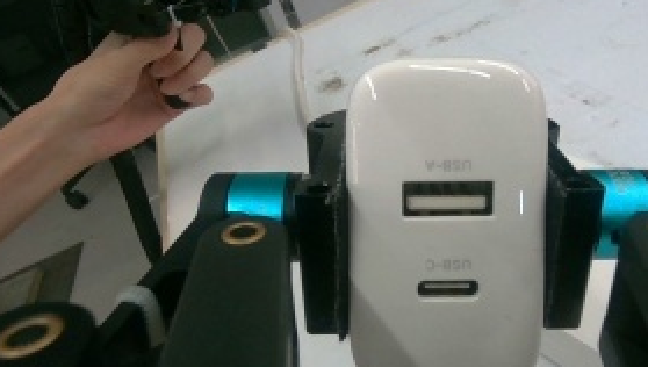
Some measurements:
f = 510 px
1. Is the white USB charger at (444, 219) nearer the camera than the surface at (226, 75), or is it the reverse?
The white USB charger at (444, 219)
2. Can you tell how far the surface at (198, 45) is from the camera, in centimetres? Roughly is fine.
37 cm
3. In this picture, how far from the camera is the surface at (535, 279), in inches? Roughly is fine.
3 in
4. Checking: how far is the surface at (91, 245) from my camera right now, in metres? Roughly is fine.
2.02 m
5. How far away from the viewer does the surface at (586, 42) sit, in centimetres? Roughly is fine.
37 cm
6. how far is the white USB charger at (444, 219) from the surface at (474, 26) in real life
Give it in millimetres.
428 mm
